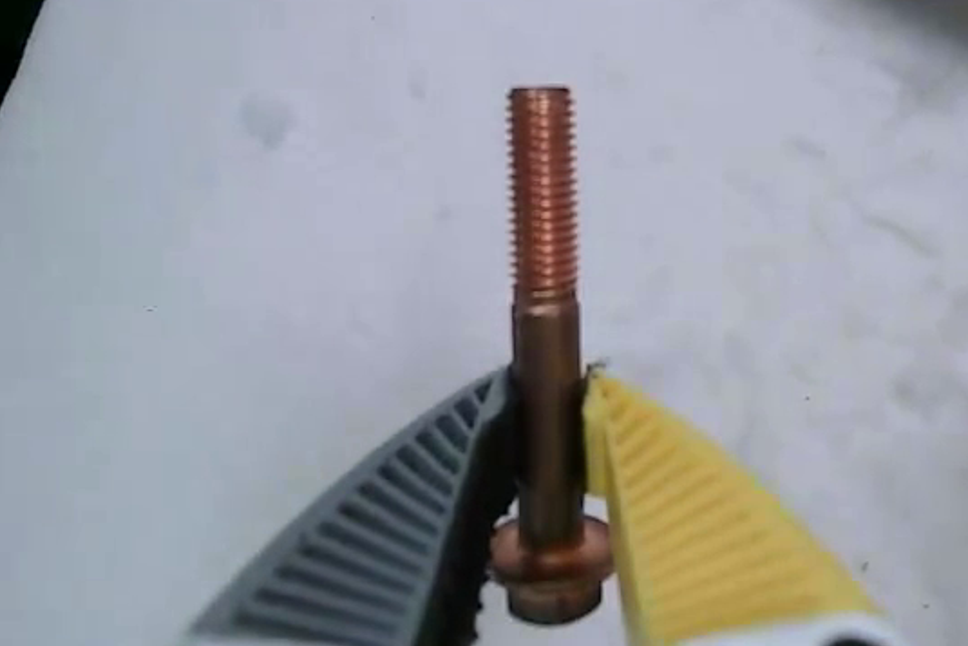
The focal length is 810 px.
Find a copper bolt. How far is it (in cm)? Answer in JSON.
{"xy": [543, 290], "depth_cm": 11.3}
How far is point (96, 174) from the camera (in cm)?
27.2
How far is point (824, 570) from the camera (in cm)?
8.6
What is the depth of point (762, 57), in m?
0.208
